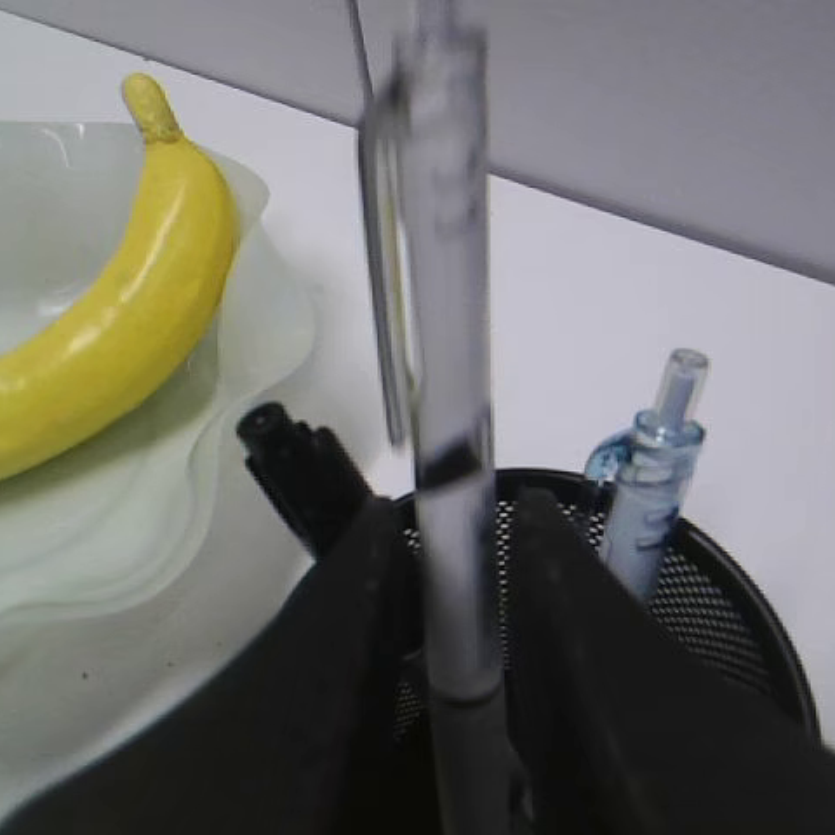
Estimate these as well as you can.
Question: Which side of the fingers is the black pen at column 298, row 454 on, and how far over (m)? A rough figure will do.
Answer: Should be 0.02m left.

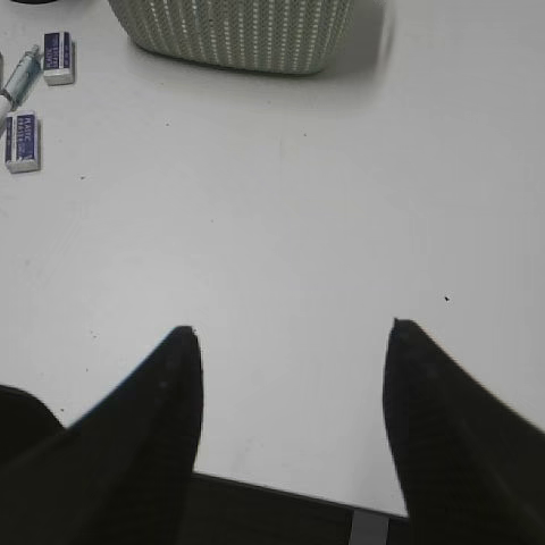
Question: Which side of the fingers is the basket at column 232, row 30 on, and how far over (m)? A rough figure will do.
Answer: Should be 0.04m left.

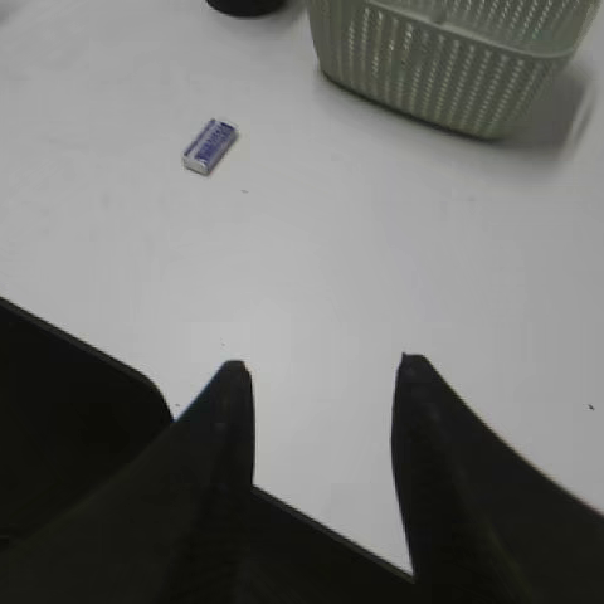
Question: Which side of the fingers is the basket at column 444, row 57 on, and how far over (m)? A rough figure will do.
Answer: Should be 0.09m right.

